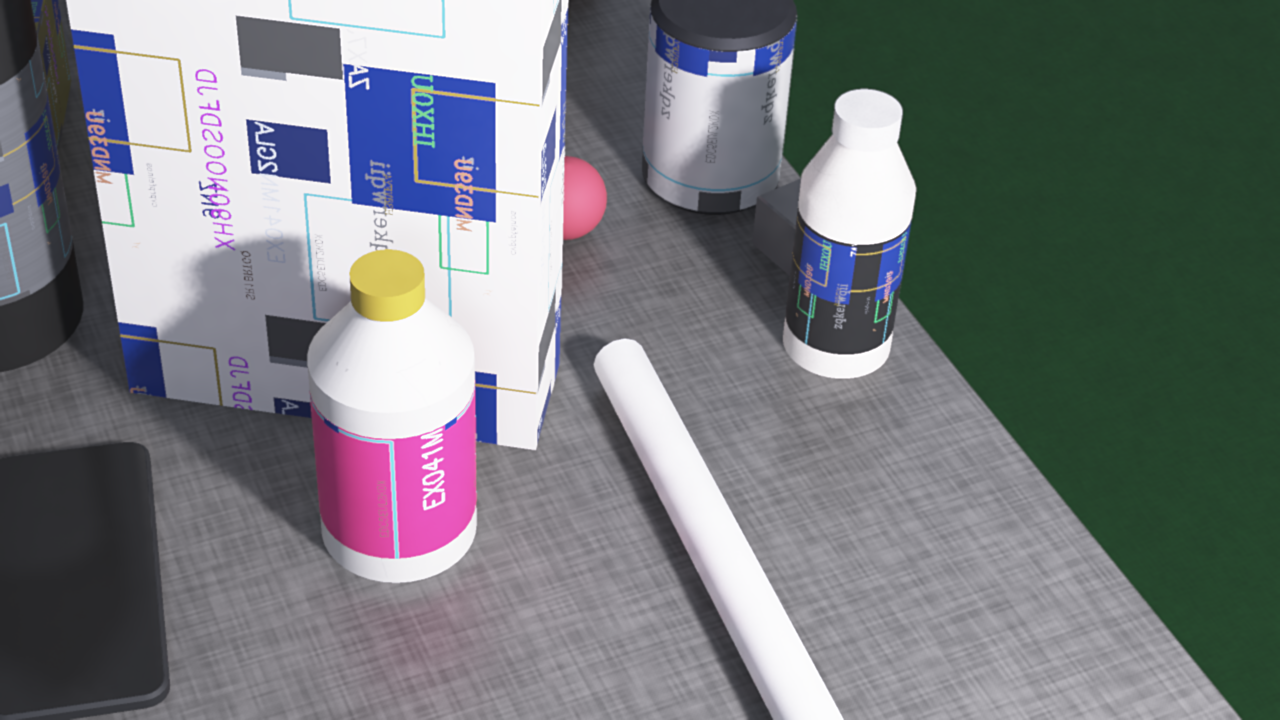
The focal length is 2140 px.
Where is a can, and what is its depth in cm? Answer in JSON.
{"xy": [716, 101], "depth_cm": 107.3}
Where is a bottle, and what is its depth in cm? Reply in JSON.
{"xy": [850, 242], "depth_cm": 98.0}
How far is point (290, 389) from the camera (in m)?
0.988
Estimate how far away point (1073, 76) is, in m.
2.921
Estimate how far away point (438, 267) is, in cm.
92.5
